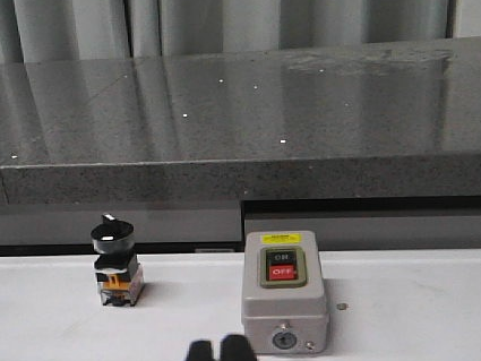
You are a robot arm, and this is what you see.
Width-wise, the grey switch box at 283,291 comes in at 2.2 in.
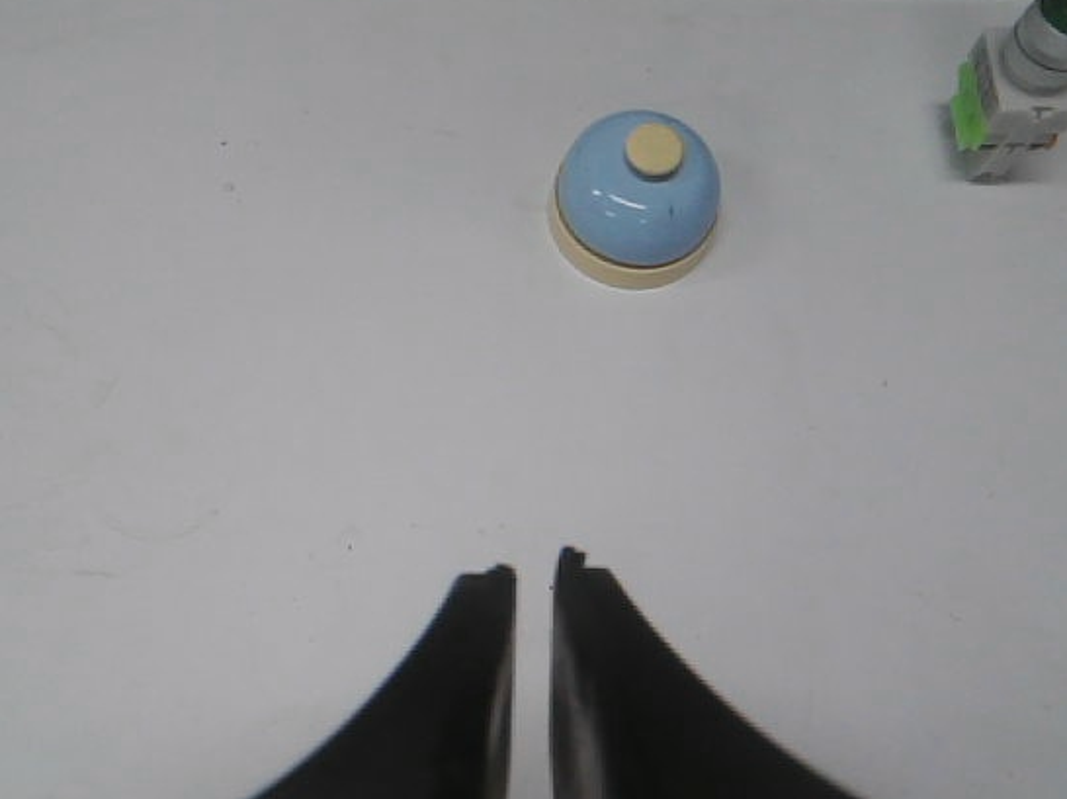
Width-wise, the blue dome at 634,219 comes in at 2.2 in.
